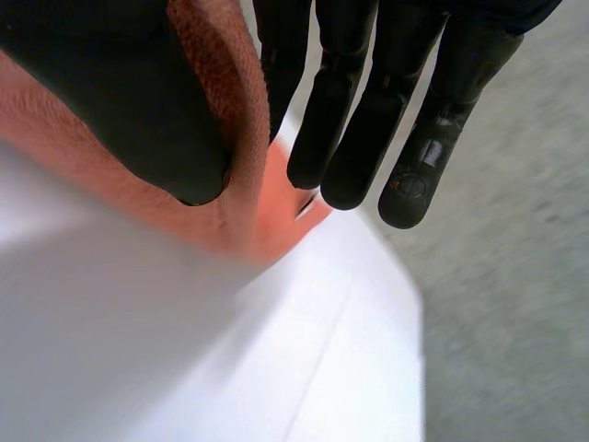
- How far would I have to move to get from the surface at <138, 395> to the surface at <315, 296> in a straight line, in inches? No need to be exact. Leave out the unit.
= 7
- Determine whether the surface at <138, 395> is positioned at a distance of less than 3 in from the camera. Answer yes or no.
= no
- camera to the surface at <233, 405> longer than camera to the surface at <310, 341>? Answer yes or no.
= no
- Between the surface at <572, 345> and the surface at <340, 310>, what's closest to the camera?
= surface at <340, 310>
